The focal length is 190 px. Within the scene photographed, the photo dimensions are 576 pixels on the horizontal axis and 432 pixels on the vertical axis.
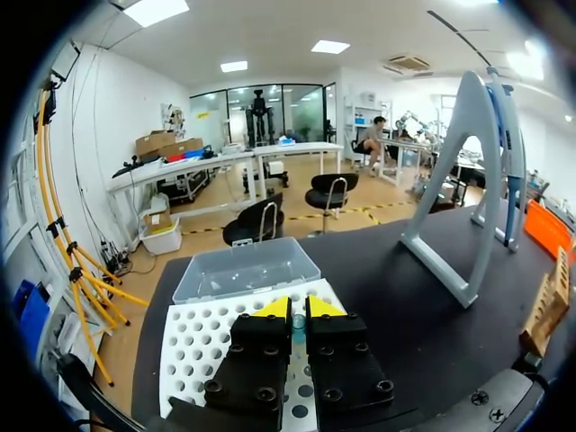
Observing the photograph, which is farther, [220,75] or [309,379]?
[220,75]

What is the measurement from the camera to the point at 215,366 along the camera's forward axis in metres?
0.079

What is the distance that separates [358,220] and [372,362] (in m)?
1.956

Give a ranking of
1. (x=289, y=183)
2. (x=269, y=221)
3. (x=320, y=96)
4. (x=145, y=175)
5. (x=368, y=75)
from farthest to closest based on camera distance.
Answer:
(x=320, y=96)
(x=368, y=75)
(x=289, y=183)
(x=145, y=175)
(x=269, y=221)

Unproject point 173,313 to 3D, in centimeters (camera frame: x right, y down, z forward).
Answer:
(-9.4, 6.7, 11.1)

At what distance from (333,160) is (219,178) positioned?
2.761 meters

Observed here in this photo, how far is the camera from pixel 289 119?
16.316 ft

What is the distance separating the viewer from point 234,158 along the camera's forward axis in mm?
1404

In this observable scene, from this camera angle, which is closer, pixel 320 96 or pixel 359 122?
pixel 359 122

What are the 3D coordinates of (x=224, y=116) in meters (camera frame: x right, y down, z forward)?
(-2.083, -3.111, 4.546)

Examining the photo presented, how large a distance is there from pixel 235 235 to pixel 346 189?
2.442 feet

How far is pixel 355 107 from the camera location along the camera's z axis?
3.670 metres

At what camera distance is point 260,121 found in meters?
2.543

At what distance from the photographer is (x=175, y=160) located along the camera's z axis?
1409 millimetres

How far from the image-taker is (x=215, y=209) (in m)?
1.884

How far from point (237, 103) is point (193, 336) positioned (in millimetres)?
5843

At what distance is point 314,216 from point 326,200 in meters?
0.806

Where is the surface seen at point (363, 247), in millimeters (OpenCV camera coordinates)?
(101, 34, 282)

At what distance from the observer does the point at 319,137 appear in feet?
17.702

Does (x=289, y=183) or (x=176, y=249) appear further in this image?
(x=289, y=183)

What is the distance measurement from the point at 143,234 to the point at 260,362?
1.975 meters

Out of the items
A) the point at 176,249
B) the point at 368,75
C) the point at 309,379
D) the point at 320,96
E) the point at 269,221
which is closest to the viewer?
the point at 309,379

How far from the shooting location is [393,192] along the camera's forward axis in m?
2.621
